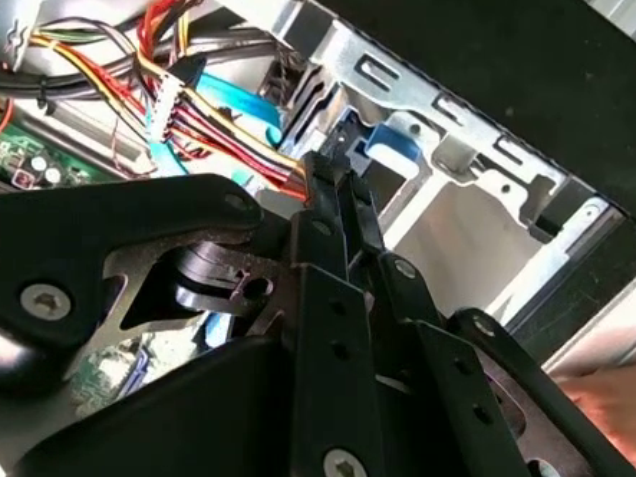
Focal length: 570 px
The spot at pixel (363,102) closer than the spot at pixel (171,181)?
No
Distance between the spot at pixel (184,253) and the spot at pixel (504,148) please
0.10 m
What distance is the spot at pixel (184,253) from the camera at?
0.11 m
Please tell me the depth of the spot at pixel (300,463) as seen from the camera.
0.06 m
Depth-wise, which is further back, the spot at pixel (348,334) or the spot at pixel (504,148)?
The spot at pixel (504,148)
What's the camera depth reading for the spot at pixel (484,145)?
0.16 m
